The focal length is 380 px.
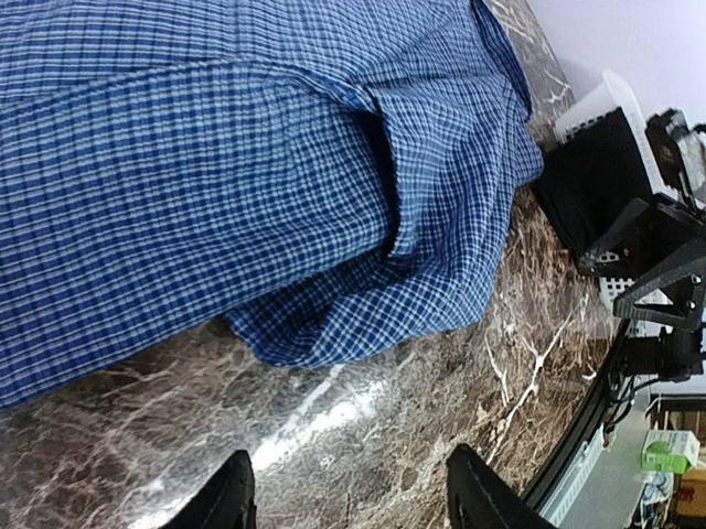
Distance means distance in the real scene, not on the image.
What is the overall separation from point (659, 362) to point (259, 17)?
0.643 m

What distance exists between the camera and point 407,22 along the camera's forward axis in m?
0.259

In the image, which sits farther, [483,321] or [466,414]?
[483,321]

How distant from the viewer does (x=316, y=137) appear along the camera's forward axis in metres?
0.187

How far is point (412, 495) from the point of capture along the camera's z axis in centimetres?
22.3

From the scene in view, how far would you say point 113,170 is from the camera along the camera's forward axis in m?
0.134

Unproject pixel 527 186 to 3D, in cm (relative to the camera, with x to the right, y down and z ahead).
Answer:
(19.4, -8.3, 36.1)

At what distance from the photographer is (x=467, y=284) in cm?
22.1

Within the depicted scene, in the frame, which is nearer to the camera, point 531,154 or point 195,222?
point 195,222

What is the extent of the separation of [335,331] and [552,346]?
11.30 inches

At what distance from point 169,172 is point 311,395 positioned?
0.132m

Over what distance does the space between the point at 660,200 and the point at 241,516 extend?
33.3 cm

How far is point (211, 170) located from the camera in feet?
0.522

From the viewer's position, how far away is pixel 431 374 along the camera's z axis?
0.804 ft

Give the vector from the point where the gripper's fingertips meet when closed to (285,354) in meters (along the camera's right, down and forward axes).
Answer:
(-0.030, -0.013, 0.080)

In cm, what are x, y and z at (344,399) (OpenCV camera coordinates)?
(0.1, 7.5, 20.5)

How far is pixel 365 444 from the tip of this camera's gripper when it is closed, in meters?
0.128

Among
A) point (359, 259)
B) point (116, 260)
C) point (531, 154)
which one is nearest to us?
point (116, 260)

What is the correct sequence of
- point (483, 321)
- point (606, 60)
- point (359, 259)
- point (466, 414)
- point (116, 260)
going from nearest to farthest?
point (116, 260), point (359, 259), point (466, 414), point (483, 321), point (606, 60)

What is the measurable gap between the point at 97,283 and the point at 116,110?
7.3 cm

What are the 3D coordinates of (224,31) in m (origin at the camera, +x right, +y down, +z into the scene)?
(-0.060, -0.119, 0.161)

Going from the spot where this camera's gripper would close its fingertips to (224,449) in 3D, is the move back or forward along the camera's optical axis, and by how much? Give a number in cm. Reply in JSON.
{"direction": "forward", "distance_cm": 7.1}

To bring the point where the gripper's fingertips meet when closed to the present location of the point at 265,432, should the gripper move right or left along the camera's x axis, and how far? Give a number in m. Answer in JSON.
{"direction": "left", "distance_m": 0.042}

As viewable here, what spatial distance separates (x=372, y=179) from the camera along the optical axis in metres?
0.209

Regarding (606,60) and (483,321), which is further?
(606,60)

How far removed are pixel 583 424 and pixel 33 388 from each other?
53.5 centimetres

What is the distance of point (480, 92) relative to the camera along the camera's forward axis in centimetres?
27.1
